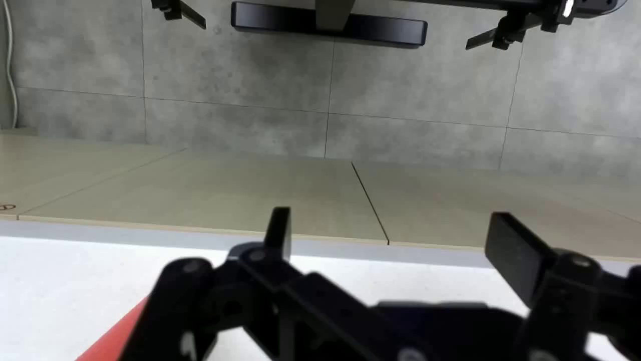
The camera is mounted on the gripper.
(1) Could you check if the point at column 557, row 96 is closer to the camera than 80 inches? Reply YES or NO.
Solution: YES
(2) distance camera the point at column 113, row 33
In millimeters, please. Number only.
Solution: 1134
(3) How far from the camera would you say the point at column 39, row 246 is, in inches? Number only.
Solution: 15.0
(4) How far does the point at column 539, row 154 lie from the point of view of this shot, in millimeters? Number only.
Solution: 1200
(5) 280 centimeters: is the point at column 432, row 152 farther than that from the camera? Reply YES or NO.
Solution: NO
